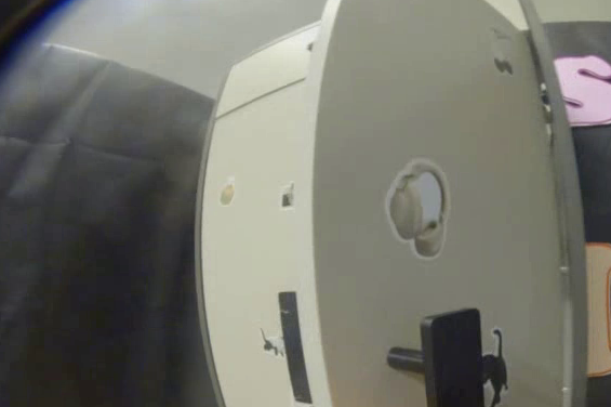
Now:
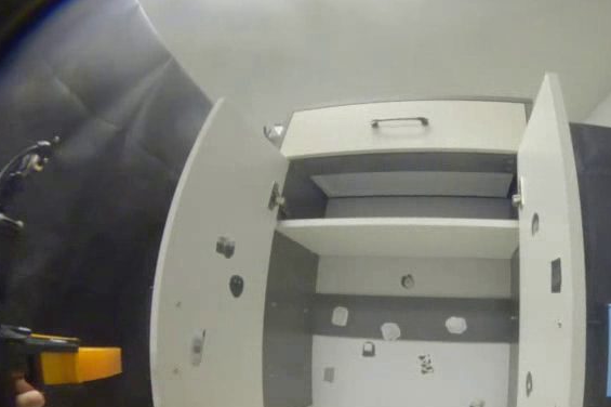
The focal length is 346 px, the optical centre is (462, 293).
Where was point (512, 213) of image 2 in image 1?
[544, 124]
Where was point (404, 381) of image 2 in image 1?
hidden
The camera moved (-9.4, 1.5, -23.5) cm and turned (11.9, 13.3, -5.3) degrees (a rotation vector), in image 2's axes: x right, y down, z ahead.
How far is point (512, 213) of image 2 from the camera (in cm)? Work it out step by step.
In image 1: (544, 124)
Lens distortion: too large to triangulate
Depth by eye ≈ 88.6 cm
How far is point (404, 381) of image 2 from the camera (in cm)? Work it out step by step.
In image 1: hidden, so can't triangulate
Depth by eye ≈ 85.8 cm
